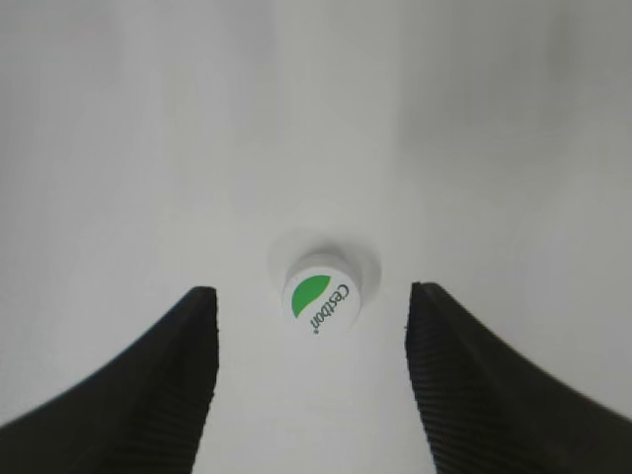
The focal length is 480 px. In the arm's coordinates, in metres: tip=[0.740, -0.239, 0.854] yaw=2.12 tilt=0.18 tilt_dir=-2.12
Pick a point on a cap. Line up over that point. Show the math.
Cap: pixel (322, 294)
Where the gripper would land: (328, 217)
Gap right in the picture: about -0.001 m
Gap up in the picture: about -0.027 m
Picture right, in the arm's axes = (cos(yaw), sin(yaw)) = (cos(2.12), sin(2.12)) = (-0.522, 0.853)
Picture up, in the arm's axes = (-sin(yaw), cos(yaw)) = (-0.853, -0.522)
Move = gap right * picture right + gap up * picture up = -0.001 * (-0.522, 0.853) + (-0.027) * (-0.853, -0.522) = (0.024, 0.013) m
New position = tip + move = (0.740, -0.239) + (0.024, 0.013) = (0.764, -0.226) m
Distance to move = sqrt(0.024^2 + 0.013^2) = 0.027 m
Lined up to begin with (within 0.02 m)? 0.027 >= 0.02, so no
